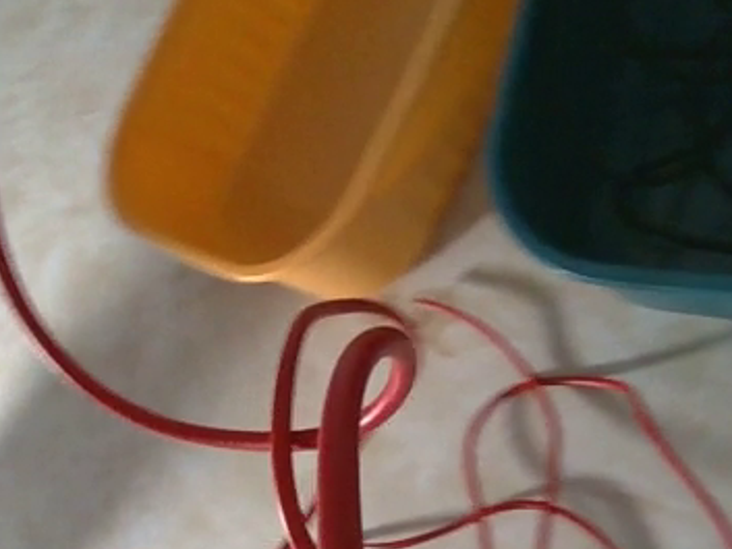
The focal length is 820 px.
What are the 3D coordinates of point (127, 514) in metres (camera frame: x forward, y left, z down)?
(0.390, 0.117, 0.118)

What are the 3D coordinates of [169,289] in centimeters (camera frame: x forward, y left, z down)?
(43.1, 10.4, 0.8)

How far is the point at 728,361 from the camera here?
262mm

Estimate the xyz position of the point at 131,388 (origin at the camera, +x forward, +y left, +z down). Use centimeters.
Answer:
(42.0, 12.2, 5.9)

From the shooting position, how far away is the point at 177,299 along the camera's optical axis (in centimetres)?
42.4

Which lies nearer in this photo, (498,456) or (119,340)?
(498,456)

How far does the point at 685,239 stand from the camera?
28.1 centimetres

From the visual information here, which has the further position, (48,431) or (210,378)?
(48,431)

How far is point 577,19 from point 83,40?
39.1cm

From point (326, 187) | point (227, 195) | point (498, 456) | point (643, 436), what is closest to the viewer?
point (643, 436)

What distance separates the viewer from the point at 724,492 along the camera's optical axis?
0.25 m

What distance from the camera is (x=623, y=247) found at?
0.958 feet

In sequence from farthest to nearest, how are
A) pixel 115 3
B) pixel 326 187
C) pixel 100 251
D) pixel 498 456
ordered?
pixel 115 3, pixel 100 251, pixel 326 187, pixel 498 456

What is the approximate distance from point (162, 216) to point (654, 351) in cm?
22.9

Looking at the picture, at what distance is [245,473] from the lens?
14.09 inches

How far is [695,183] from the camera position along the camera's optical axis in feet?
0.94

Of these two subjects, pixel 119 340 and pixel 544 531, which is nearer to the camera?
pixel 544 531

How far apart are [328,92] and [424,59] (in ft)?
0.41

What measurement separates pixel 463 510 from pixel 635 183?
13.4 centimetres

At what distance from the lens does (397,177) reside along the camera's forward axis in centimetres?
30.2

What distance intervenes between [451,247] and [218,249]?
0.12 meters

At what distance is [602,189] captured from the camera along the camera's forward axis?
0.30m

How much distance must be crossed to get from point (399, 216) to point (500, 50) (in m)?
0.08
